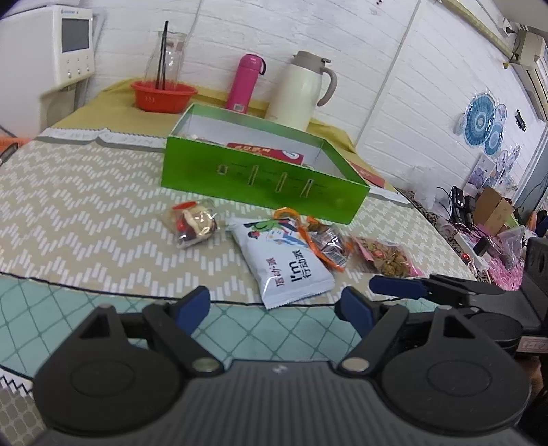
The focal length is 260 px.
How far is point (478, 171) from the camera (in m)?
1.174
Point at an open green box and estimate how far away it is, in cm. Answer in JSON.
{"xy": [260, 178], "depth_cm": 30.8}
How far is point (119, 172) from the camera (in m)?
0.282
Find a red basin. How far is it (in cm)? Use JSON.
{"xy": [163, 94], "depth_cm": 48.4}
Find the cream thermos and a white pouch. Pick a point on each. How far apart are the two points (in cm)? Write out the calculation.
Cream thermos: at (301, 92), depth ~ 63.2 cm
White pouch: at (285, 262), depth ~ 23.2 cm
Gap in the image plane ~ 40.7 cm
Depth gap = 63.2 - 23.2 = 40.0 cm
Total distance = sqrt(gap in the image plane**2 + depth gap**2) = sqrt(40.7**2 + 40.0**2) = 57.1 cm
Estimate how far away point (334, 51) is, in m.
0.667
